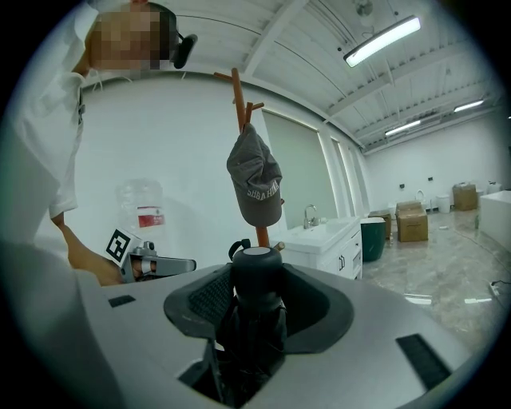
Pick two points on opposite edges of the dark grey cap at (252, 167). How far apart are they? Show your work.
Actual span ≈ 24.8 cm
Edges: (242, 133), (271, 224)
Apparent span = sqrt((271 - 242)^2 + (224 - 133)^2) = 96 px
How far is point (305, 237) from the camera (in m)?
1.139
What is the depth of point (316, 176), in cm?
188.4
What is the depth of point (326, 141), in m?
2.191
